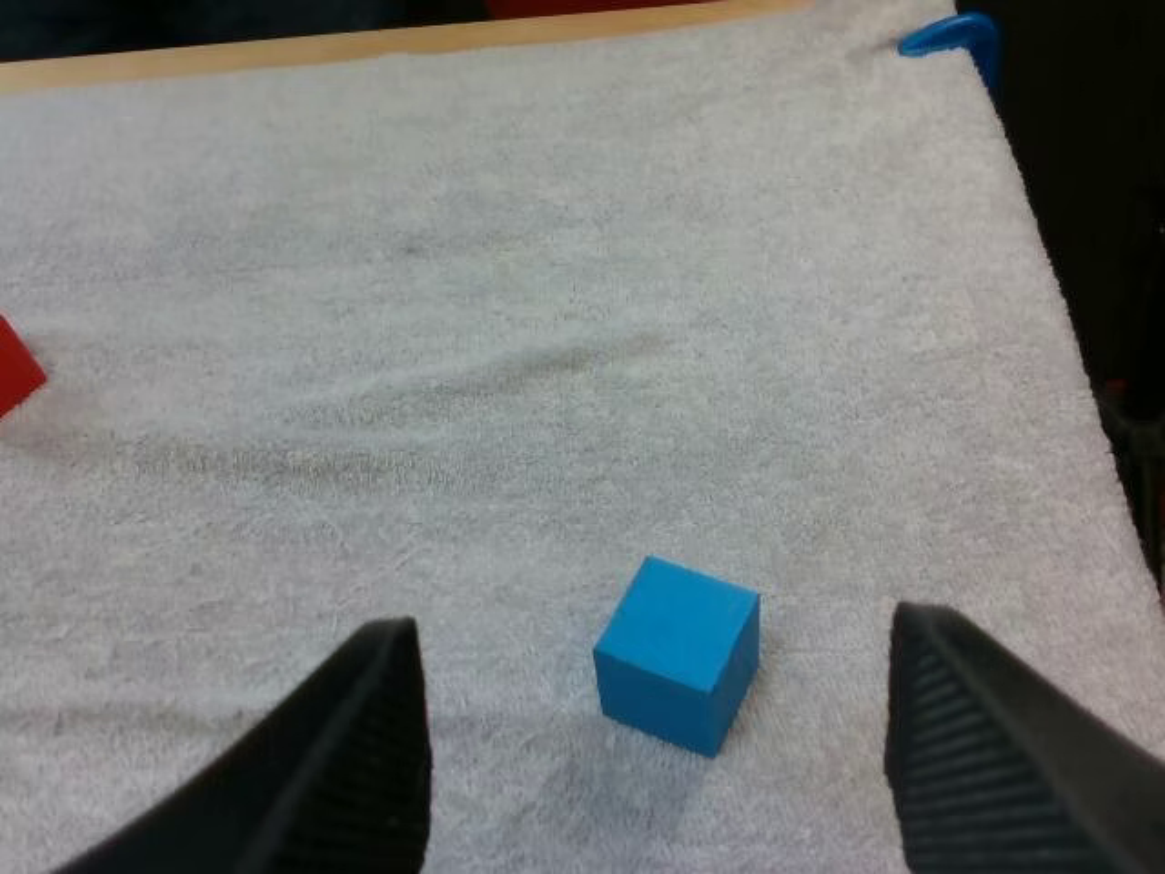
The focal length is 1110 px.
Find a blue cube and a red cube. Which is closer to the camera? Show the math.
Blue cube: at (678, 652), depth ~ 32.9 cm
Red cube: at (15, 370), depth ~ 48.4 cm
Compare the depths: 32.9 < 48.4
Closer to the camera: blue cube
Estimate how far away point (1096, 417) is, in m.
0.427
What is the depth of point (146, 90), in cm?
67.0
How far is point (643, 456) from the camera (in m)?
0.434
